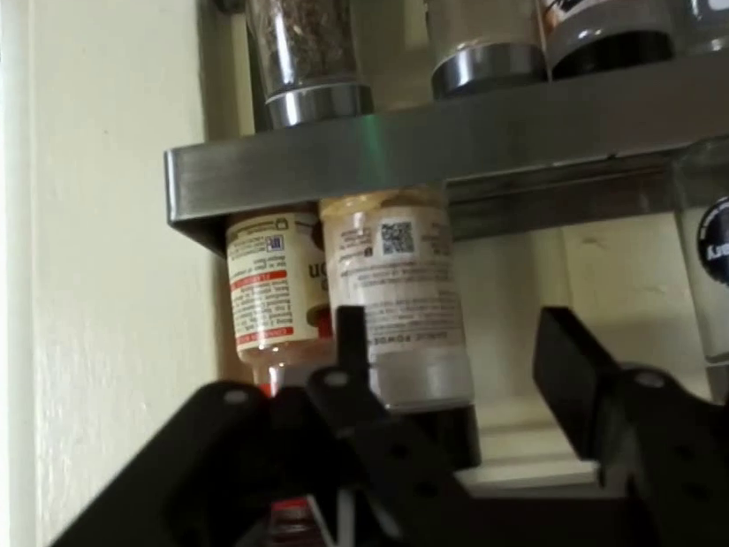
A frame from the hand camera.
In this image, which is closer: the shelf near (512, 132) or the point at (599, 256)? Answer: shelf near (512, 132)
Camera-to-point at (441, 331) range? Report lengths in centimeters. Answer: 20.8
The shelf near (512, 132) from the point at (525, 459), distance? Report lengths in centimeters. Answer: 13.3
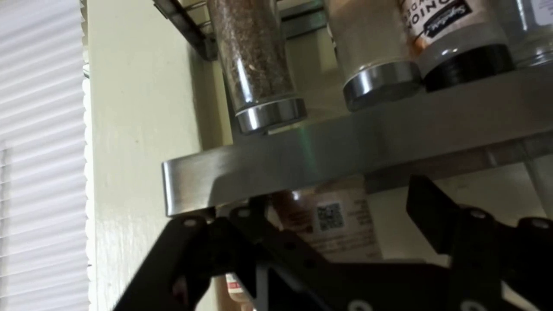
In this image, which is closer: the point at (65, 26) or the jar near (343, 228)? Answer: jar near (343, 228)
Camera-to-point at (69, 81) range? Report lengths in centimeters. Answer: 38.2
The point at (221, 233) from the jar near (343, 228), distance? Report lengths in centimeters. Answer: 5.0
